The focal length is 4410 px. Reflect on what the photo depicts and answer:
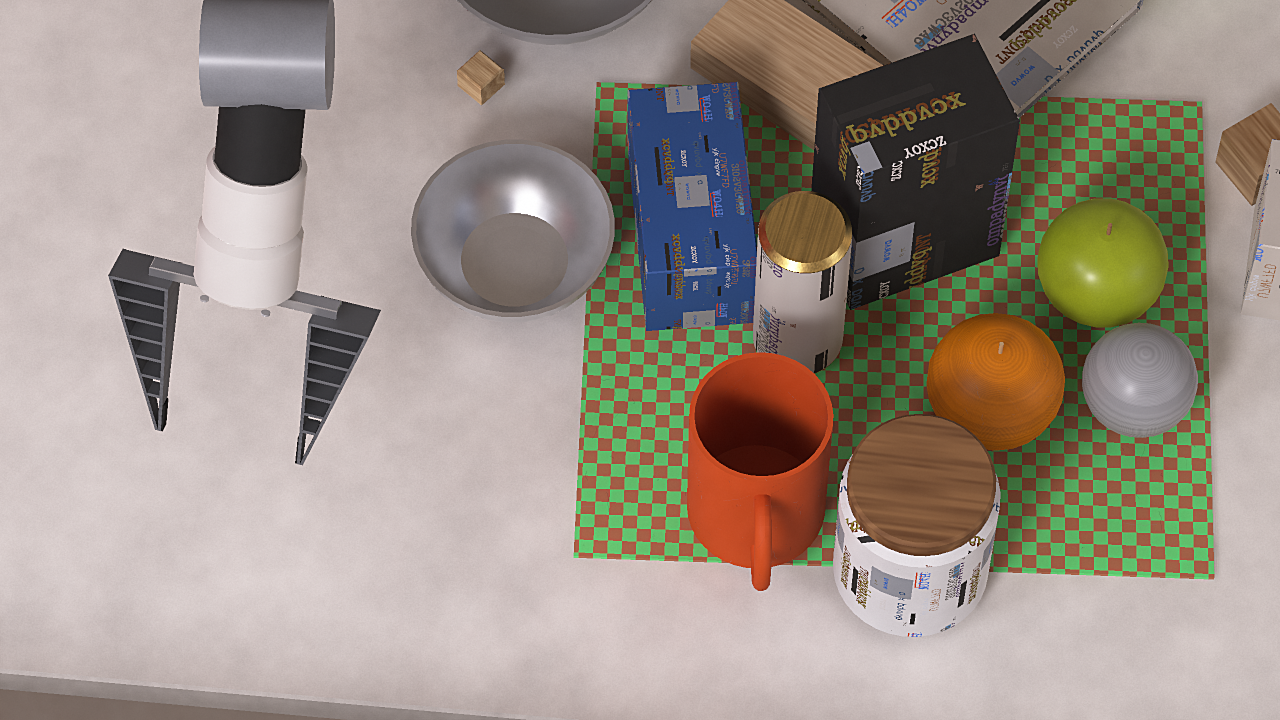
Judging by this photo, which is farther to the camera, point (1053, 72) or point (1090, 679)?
point (1053, 72)

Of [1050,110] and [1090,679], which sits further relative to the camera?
[1050,110]

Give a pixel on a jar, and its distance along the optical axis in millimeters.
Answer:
[916, 525], 2414 millimeters

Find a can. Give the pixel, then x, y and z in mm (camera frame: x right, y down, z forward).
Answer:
(802, 278), at (91, -46, 2481)

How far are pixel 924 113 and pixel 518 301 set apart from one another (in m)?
0.28

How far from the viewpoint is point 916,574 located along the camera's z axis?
2433 mm

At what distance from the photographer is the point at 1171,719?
249.3 centimetres

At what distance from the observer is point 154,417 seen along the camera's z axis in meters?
2.44

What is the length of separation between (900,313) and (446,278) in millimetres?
269

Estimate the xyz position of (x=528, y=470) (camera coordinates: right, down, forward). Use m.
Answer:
(-0.065, 0.064, 2.565)

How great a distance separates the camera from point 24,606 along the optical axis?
2.52m

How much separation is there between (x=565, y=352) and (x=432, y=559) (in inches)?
6.08

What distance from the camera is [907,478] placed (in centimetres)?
242.8

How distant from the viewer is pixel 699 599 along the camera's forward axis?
2.53 meters

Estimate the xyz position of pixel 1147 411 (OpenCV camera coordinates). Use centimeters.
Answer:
(29.0, 2.9, 252.5)

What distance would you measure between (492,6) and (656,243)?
0.766ft

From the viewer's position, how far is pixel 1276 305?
2596mm

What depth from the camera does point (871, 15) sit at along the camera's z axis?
2.69 meters
